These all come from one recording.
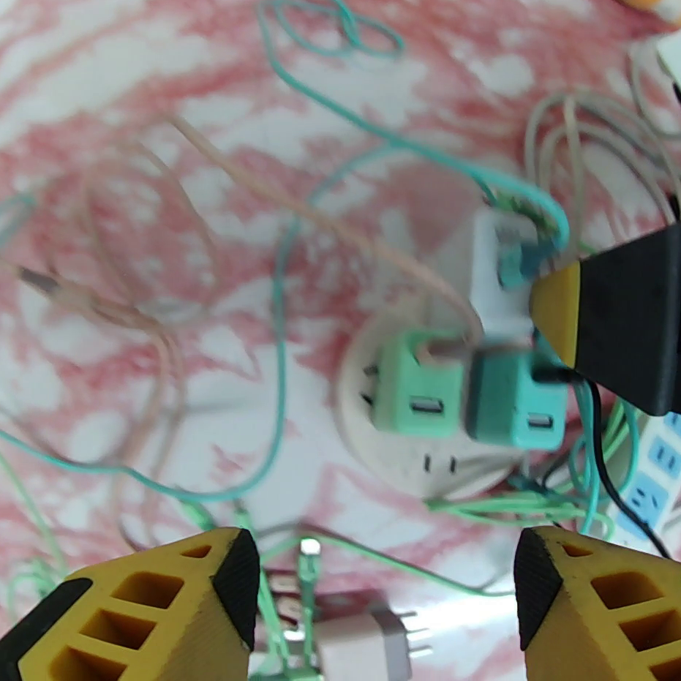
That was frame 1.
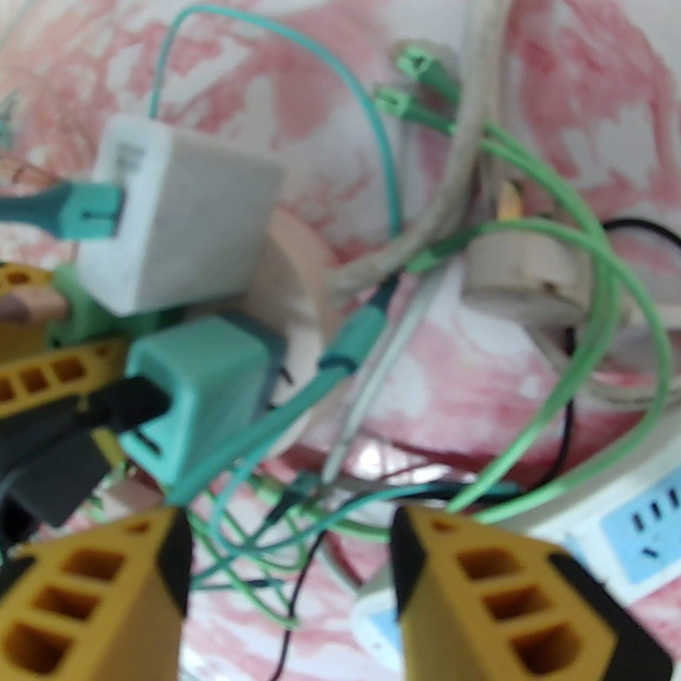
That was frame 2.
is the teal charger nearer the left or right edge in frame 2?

left

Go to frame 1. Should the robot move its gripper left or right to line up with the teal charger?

right

